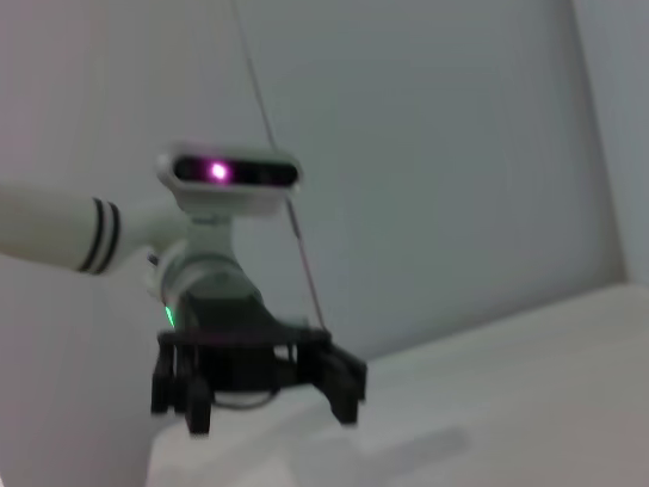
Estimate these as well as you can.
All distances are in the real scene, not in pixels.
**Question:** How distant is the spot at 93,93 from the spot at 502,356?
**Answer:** Estimated: 0.523 meters.

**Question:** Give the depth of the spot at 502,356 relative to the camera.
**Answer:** The depth is 0.789 meters.

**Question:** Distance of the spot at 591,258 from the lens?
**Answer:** The spot at 591,258 sits about 0.888 meters away.

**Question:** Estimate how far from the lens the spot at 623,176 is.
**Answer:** It's roughly 0.838 meters from the lens.

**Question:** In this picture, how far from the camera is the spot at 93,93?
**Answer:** Close to 0.779 meters.

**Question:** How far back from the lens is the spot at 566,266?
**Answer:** Depth: 0.886 meters.

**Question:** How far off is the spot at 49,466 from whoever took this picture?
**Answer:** The depth is 0.823 meters.

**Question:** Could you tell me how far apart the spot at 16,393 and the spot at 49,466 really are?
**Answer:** Best guess: 0.090 meters.

